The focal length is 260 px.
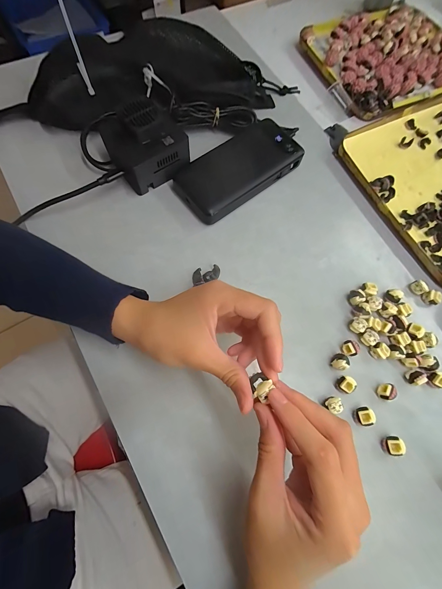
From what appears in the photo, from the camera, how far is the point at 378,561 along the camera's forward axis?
0.231 m

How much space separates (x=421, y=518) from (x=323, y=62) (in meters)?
0.581

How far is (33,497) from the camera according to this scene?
0.323 metres

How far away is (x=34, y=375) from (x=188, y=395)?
1.058 ft

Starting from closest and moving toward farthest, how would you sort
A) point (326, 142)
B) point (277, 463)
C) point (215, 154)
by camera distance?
point (277, 463) < point (215, 154) < point (326, 142)

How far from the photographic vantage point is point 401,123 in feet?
1.214

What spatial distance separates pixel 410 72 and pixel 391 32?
79 millimetres

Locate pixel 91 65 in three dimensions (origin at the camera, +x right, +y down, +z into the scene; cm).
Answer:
(-15.1, -26.6, 30.7)

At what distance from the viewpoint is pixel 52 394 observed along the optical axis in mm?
428

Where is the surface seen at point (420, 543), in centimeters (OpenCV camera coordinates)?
(17.5, 21.9, 23.1)

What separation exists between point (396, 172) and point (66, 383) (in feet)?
1.936

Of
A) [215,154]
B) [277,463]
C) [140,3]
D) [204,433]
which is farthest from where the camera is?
[140,3]

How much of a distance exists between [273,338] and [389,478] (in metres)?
0.199

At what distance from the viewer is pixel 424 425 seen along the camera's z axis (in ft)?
0.850

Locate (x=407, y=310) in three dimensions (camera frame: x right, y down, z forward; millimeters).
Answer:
(200, 17, 283)

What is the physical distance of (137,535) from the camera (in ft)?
1.235

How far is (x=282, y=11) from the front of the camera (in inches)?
18.02

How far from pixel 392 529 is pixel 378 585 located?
0.046m

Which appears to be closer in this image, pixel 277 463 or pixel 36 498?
pixel 277 463

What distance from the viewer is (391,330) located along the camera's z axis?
27.2 centimetres

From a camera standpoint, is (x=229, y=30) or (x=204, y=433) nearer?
(x=204, y=433)

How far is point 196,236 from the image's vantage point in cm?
30.7

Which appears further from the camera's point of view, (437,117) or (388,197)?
(437,117)
